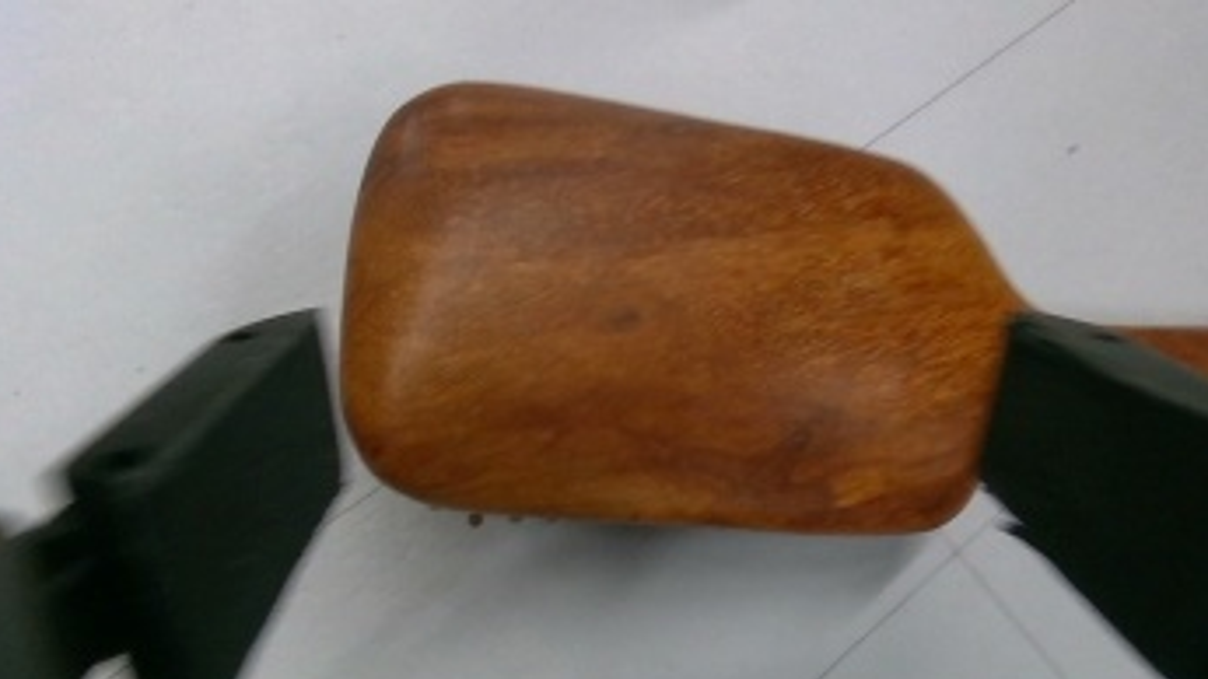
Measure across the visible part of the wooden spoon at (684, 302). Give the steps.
Physical span ≈ 8.0 cm
Opposite edges: (649, 518), (714, 124)
Span in pixels = √((714 − 649)² + (518 − 124)²) = 399 px
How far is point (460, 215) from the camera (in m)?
0.13
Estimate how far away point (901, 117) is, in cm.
20.6
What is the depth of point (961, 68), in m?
0.21
